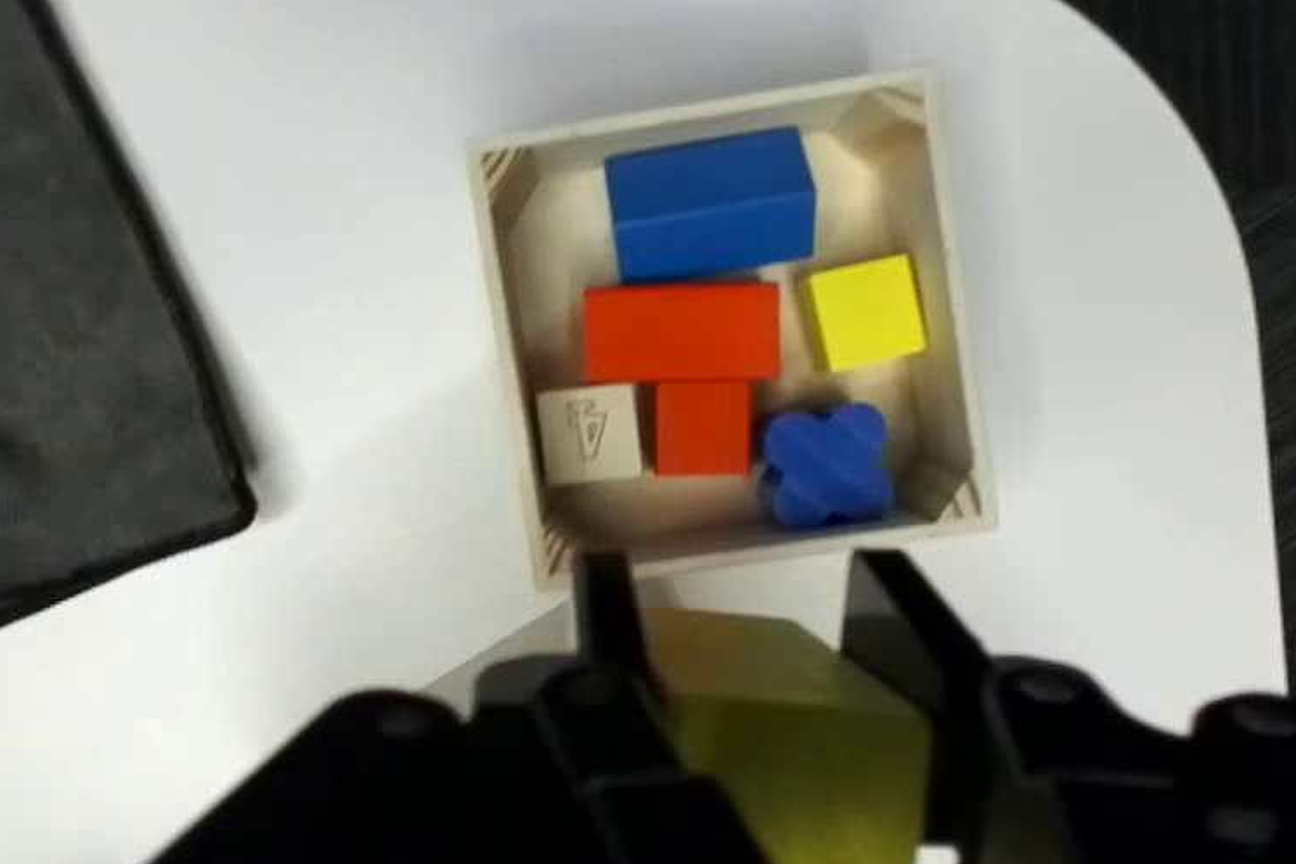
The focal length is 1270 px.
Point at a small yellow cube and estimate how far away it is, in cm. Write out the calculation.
Location: (868, 314)
Endpoints: (809, 326), (920, 304)
Apparent size = sqrt((920 - 809)^2 + (326 - 304)^2) = 113 px
Physical size ≈ 3.4 cm
Distance = focal length * physical size / apparent size = 1270 * 3.4 / 113 = 38.2 cm
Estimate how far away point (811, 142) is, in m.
0.412
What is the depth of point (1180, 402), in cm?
41.4
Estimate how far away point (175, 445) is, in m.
0.417
